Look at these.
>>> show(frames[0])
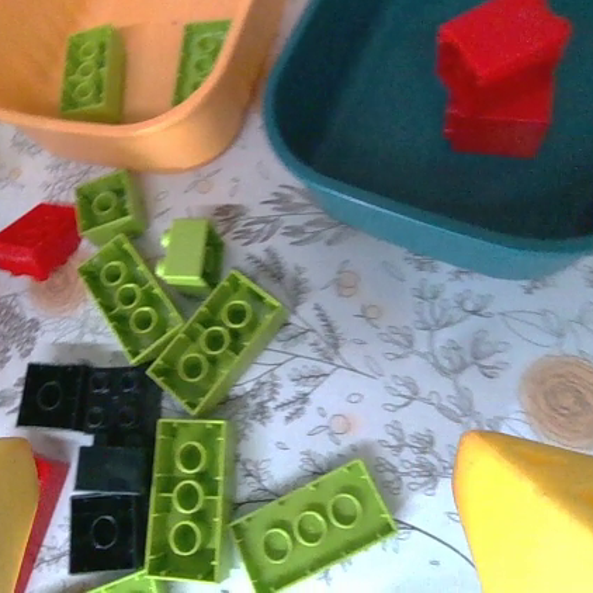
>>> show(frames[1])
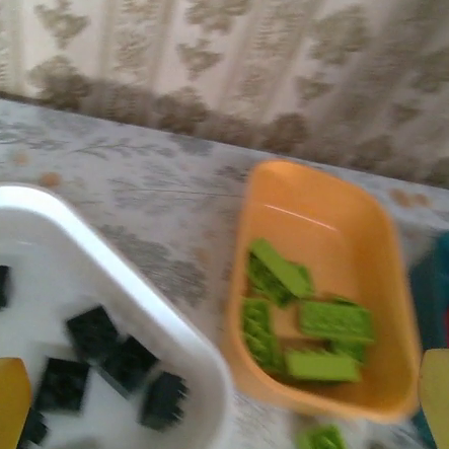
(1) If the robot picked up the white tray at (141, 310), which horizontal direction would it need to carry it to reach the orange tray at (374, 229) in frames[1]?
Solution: right
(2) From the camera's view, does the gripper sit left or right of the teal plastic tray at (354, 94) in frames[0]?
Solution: left
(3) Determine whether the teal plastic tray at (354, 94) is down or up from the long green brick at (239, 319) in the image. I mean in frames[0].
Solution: up
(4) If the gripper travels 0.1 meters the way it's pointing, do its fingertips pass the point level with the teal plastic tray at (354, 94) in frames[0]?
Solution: No.
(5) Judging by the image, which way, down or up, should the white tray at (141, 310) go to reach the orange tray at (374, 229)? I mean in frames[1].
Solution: up
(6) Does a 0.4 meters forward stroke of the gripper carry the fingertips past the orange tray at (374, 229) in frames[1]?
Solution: Yes.
